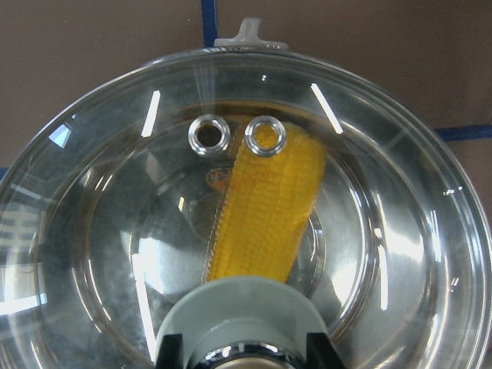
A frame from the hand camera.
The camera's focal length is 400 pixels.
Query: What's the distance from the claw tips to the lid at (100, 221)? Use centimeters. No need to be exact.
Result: About 12 cm from the lid at (100, 221).
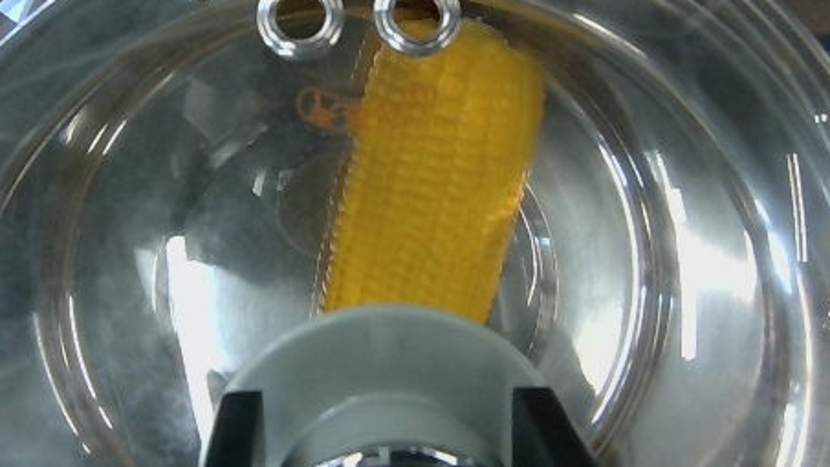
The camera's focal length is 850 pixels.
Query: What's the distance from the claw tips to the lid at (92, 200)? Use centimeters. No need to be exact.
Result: About 13 cm from the lid at (92, 200).
